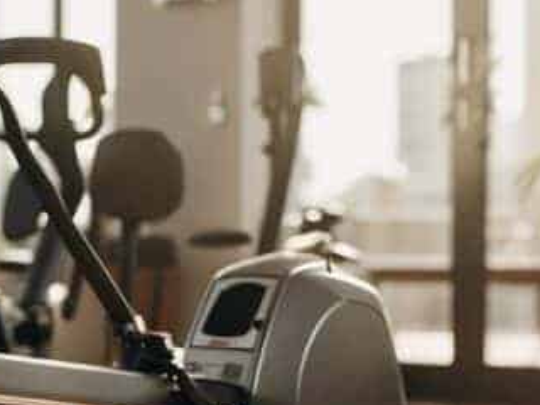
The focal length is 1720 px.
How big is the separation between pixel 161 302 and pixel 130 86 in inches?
35.6

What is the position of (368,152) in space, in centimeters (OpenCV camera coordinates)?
(37, -19, 663)

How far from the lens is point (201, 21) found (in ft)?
21.2

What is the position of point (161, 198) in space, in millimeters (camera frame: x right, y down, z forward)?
(-283, -11, 4479)

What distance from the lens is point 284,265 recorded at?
3258 millimetres

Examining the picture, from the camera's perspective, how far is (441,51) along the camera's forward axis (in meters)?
6.45

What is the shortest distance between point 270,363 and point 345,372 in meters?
0.18

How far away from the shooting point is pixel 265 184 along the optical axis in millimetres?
6515

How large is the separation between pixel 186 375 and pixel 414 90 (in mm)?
3681

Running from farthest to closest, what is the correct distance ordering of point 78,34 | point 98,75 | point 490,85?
point 78,34 → point 490,85 → point 98,75

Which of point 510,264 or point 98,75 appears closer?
point 98,75

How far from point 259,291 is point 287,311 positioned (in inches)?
2.8

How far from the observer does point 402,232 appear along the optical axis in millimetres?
6551

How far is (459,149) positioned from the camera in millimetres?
6305

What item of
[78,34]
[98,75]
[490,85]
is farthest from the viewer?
[78,34]

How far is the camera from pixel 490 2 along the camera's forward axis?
6.34 m

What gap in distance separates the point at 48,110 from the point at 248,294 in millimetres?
609

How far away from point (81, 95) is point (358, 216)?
2.28 meters

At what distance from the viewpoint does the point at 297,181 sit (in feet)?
22.3

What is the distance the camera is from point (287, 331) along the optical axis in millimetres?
3175

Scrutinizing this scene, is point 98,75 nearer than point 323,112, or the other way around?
point 98,75

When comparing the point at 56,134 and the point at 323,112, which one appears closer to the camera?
the point at 56,134

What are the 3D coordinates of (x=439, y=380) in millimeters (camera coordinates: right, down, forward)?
(607, 644, 6331)
